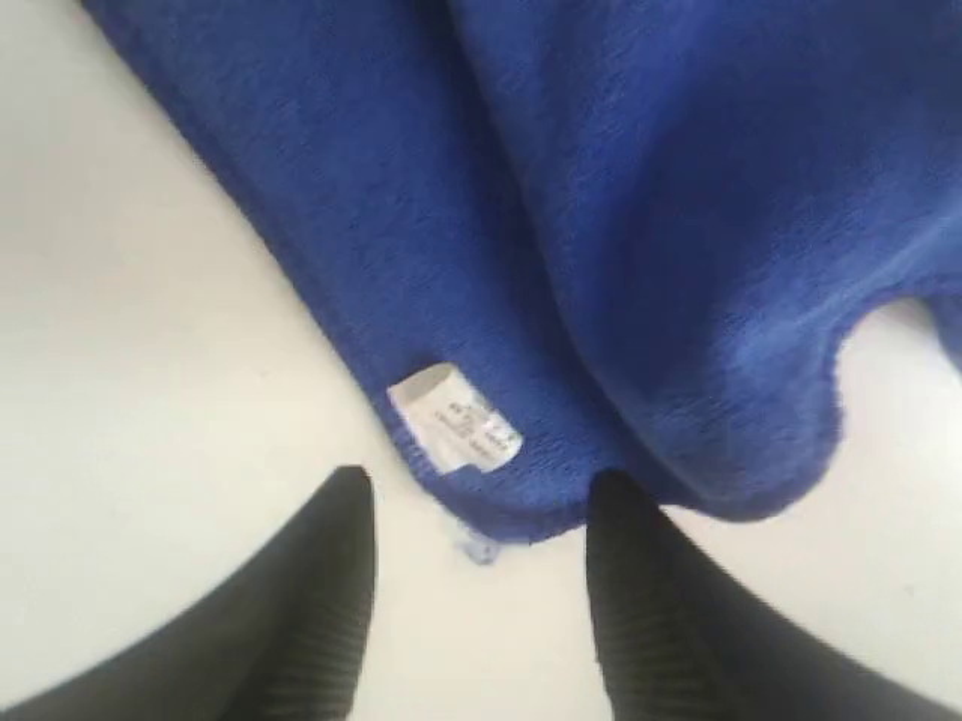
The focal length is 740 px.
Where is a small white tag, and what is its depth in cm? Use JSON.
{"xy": [454, 425], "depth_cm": 16.4}
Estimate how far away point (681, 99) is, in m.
0.130
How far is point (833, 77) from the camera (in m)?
0.119
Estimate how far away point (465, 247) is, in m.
0.153
